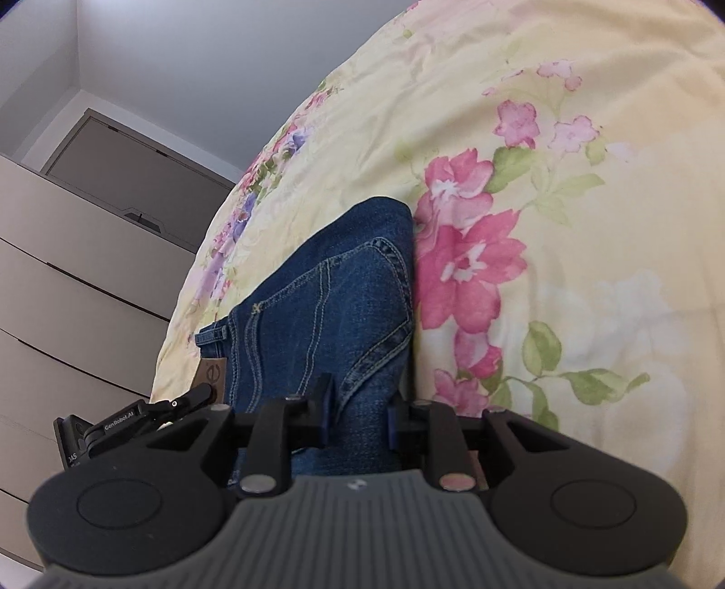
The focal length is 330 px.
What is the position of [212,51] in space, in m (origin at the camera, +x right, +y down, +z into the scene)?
(-0.946, -1.647, 1.597)

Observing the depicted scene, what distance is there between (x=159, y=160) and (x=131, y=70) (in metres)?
0.860

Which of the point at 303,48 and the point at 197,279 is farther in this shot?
the point at 303,48

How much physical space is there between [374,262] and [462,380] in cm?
7.9

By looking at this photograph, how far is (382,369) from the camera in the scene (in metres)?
0.136

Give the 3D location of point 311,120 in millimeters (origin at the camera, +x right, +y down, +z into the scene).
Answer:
(-86, -336, 551)

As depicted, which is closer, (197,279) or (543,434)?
(543,434)

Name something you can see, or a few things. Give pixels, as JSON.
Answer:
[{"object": "pants", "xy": [326, 304]}]

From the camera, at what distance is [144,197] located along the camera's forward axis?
85.59 inches

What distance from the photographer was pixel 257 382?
222 mm

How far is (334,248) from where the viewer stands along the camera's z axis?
0.681 feet

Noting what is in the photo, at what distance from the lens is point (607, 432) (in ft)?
0.295

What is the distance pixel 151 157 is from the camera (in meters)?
2.237

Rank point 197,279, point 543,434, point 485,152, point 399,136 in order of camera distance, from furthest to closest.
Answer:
point 197,279, point 399,136, point 485,152, point 543,434

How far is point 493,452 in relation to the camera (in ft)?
0.245

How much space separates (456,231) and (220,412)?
0.152m

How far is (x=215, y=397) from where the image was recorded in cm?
29.2

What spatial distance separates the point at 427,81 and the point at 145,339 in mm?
1804
